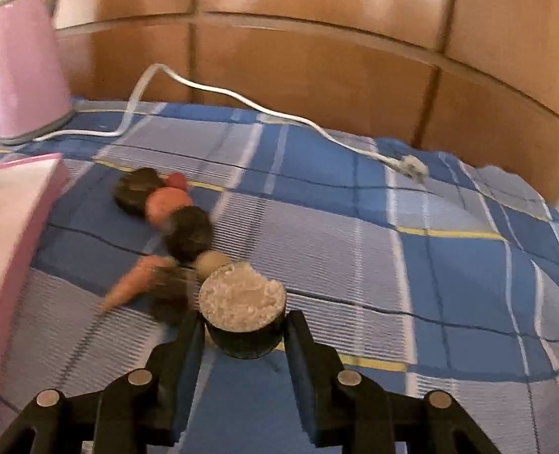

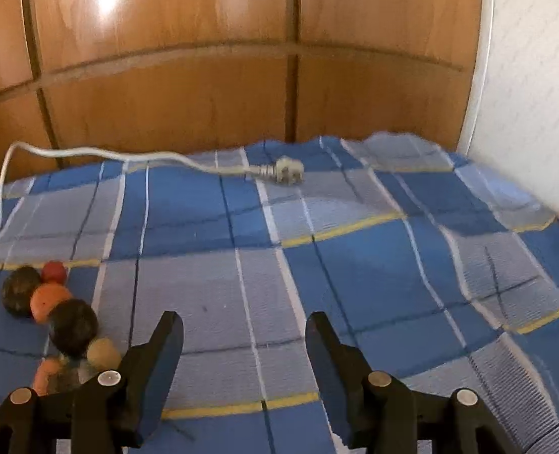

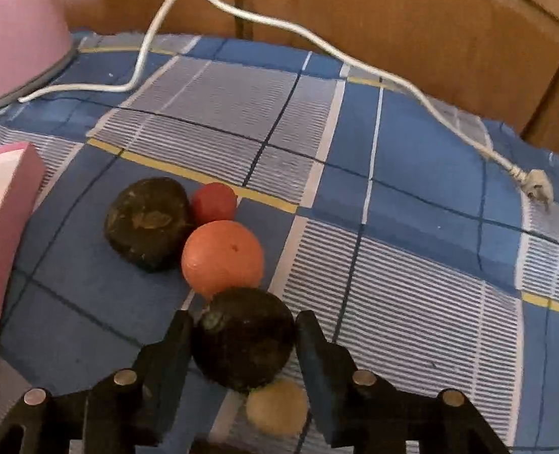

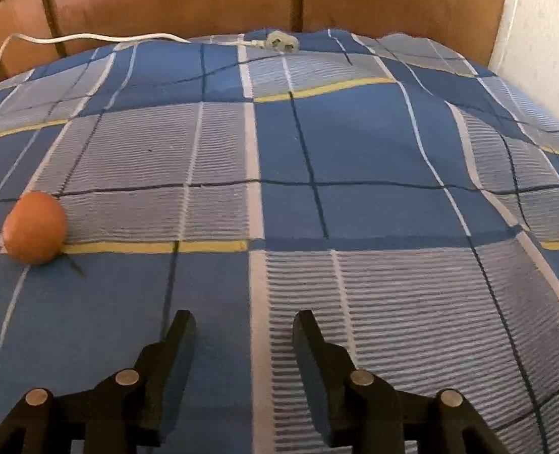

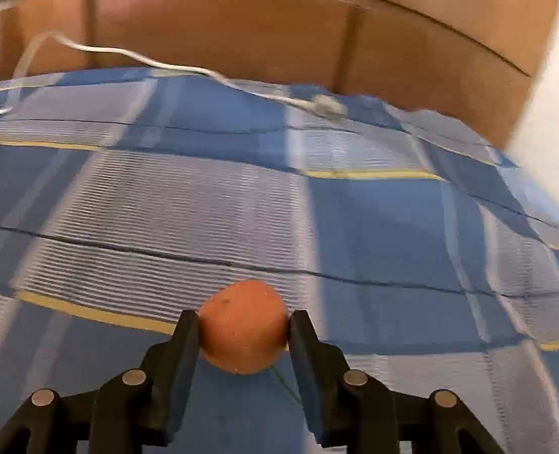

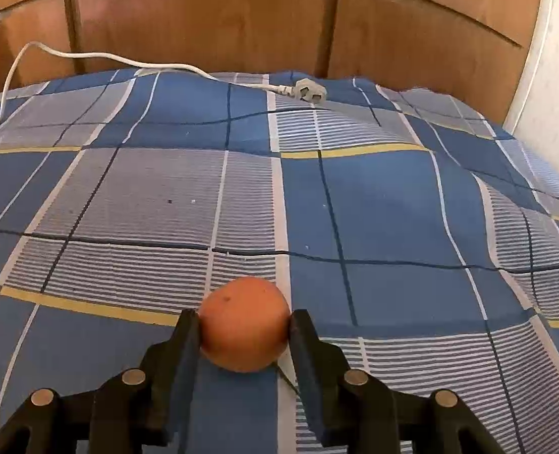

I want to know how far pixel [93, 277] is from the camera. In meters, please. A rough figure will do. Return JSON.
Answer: {"answer_m": 0.15}
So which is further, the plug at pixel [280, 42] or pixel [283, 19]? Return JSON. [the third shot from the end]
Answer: {"answer": "pixel [283, 19]"}
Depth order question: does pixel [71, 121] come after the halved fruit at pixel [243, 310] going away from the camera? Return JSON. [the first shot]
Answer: {"answer": true}
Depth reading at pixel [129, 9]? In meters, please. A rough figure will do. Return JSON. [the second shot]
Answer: {"answer_m": 0.31}
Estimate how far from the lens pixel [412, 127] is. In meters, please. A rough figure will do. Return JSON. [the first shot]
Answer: {"answer_m": 0.47}
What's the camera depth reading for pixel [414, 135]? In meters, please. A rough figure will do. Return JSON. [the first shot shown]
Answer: {"answer_m": 0.48}
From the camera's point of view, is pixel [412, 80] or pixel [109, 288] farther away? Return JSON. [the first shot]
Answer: {"answer": "pixel [412, 80]"}
